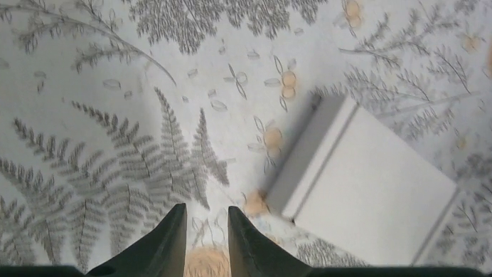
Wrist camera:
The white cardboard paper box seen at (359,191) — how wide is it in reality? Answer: 79 millimeters.
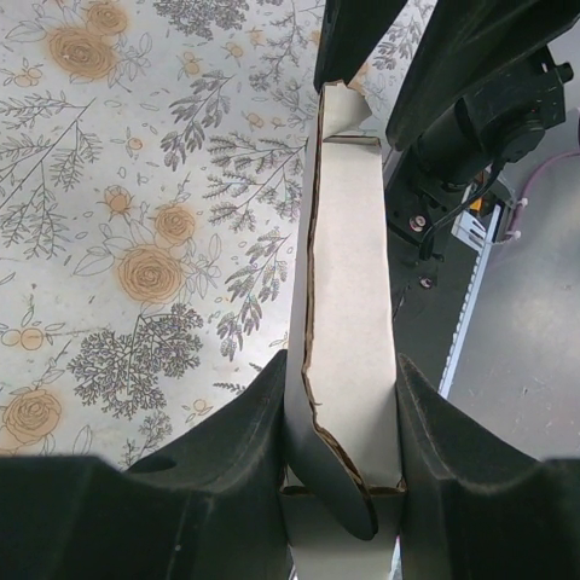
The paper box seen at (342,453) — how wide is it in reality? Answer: 25 millimeters.
